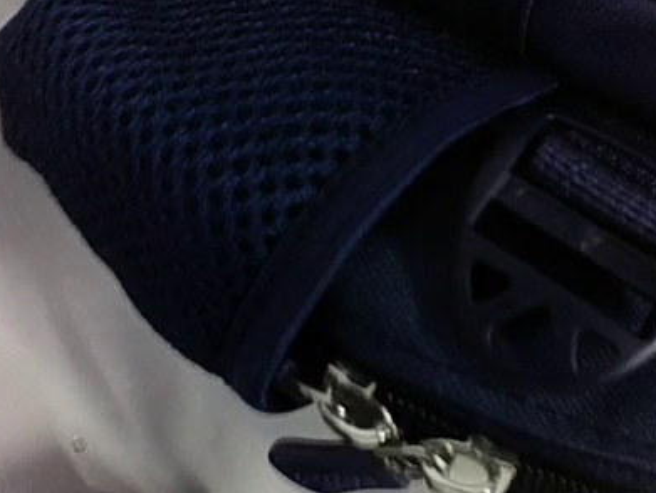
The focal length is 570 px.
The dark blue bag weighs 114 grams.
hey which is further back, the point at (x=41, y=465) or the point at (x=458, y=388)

The point at (x=41, y=465)

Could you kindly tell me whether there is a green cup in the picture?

No, there isn't.

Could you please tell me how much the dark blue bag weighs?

114 grams.

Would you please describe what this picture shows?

It shows a close-up of a dark navy fabric bag with a mesh pocket, a plastic strap fitting and silver zip sliders, against a pale surface.

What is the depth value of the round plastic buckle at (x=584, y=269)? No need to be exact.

Roughly 0.07 metres

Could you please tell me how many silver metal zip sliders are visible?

There are two silver metal zip sliders visible.

